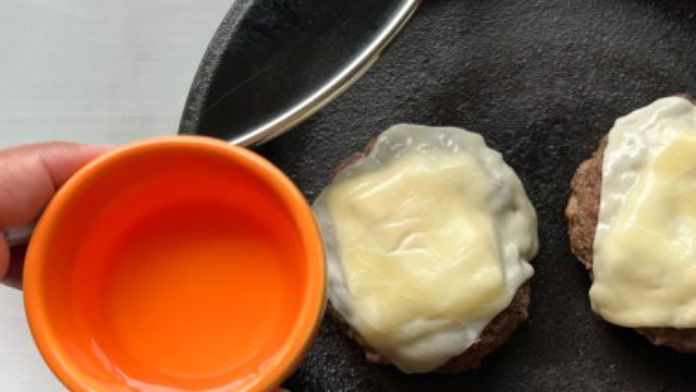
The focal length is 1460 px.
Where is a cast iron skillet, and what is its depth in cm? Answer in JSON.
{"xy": [542, 95], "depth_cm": 57.8}
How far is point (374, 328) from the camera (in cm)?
53.5
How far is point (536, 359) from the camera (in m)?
0.57
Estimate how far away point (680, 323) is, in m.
0.54
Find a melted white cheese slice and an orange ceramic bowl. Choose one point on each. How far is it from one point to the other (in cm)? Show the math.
Melted white cheese slice: pixel (427, 241), depth ≈ 53.7 cm
Orange ceramic bowl: pixel (174, 280), depth ≈ 45.4 cm
Gap across the image ≈ 7.7 cm
Depth gap = 53.7 - 45.4 = 8.3 cm
Straight-line distance = √(gap across the image² + depth gap²) = √(7.7² + 8.3²) = 11.3 cm
